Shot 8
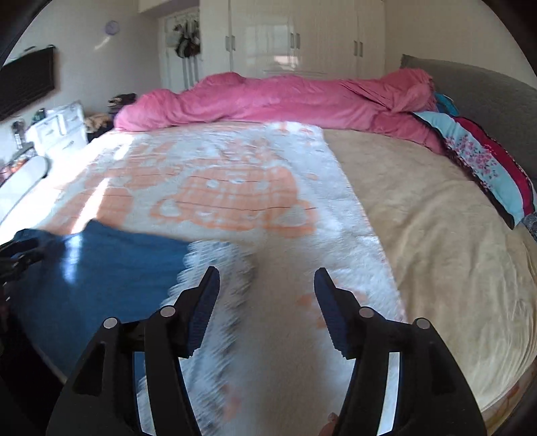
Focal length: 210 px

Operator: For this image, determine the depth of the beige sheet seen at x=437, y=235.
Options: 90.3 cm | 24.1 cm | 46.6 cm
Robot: 24.1 cm
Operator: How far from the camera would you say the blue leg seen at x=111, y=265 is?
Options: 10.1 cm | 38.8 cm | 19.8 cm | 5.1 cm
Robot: 19.8 cm
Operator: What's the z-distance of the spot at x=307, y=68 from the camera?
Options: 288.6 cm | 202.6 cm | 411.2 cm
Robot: 202.6 cm
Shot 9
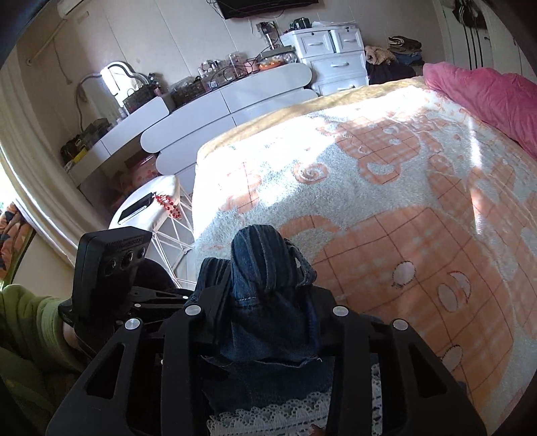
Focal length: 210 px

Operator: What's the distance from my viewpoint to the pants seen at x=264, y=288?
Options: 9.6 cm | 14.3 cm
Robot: 9.6 cm
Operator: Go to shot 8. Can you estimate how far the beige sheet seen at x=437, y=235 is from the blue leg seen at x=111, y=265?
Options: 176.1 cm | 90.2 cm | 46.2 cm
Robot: 46.2 cm
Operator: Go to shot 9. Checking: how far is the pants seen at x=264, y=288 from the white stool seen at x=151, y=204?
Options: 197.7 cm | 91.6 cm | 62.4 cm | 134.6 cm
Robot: 62.4 cm
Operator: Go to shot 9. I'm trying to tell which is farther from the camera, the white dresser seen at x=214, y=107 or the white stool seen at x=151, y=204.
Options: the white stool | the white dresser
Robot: the white dresser
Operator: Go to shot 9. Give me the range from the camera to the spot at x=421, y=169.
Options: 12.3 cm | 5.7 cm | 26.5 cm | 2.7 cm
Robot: 26.5 cm
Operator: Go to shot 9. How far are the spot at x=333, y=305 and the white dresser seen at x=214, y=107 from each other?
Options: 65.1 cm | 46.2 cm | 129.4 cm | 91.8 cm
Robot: 129.4 cm
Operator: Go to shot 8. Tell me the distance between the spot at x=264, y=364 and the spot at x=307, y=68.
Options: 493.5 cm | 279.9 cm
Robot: 279.9 cm
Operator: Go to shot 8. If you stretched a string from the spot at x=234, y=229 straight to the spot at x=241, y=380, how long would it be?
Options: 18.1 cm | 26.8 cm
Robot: 18.1 cm
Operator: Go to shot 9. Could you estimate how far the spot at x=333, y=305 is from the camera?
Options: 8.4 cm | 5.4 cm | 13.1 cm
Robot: 8.4 cm
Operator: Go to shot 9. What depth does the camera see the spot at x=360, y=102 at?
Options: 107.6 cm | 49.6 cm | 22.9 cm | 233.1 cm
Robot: 49.6 cm
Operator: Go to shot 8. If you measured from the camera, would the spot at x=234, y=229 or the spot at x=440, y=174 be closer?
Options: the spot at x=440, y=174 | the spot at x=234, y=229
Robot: the spot at x=234, y=229
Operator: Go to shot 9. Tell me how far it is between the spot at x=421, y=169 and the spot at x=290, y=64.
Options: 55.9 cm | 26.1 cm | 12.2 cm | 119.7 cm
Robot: 119.7 cm
